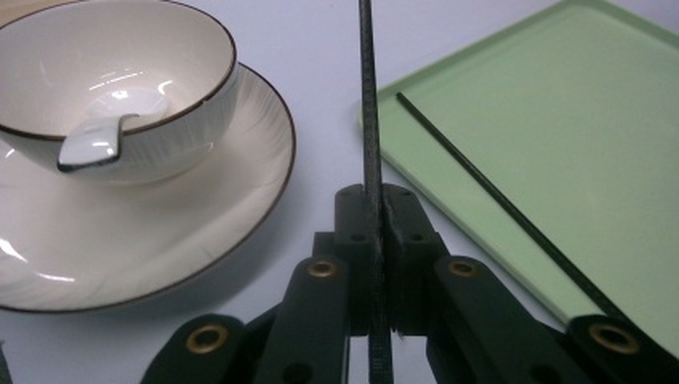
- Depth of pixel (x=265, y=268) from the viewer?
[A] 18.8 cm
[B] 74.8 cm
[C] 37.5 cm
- [A] 18.8 cm
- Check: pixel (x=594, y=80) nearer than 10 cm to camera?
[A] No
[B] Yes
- [A] No
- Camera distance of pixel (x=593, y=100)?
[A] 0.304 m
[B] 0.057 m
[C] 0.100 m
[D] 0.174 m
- [A] 0.304 m
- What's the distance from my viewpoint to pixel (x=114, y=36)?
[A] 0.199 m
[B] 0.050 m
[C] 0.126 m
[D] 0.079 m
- [A] 0.199 m
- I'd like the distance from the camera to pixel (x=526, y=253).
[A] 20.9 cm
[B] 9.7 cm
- [A] 20.9 cm
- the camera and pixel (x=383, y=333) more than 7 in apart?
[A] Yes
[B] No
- [B] No
